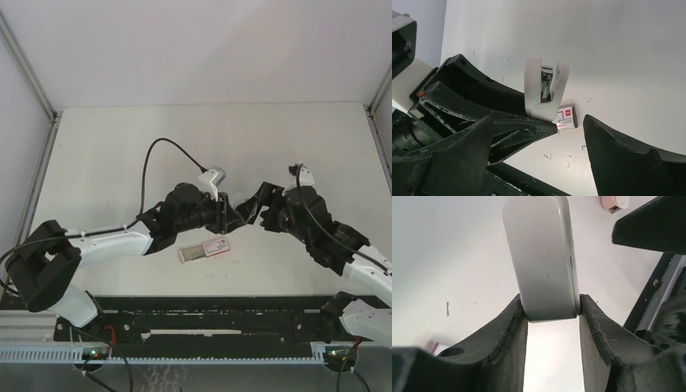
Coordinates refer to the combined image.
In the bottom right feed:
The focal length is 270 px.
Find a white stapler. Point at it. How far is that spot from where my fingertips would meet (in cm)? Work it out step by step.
Where the fingertips would meet: at (553, 301), depth: about 14.9 cm
White stapler: at (540, 241), depth: about 10.2 cm
Forward = object depth - fingertip depth = 10.2 - 14.9 = -4.7 cm
Right of the fingertips: about -0.4 cm
Down from the fingertips: about -2.8 cm
Total distance = sqrt(forward^2 + right^2 + down^2) = sqrt((-4.7)^2 + (-0.4)^2 + (-2.8)^2) = 5.5 cm
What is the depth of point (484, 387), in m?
0.06
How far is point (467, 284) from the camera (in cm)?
25.4
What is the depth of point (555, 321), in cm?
30.2
